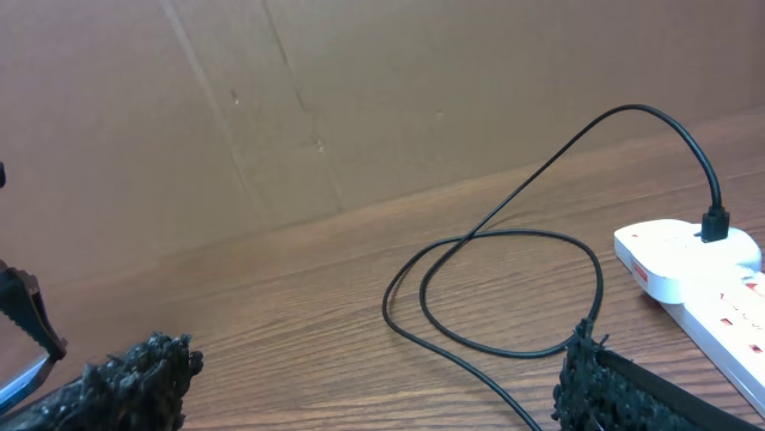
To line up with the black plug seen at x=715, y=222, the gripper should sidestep right.
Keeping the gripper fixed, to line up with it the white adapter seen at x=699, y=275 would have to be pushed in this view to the left.
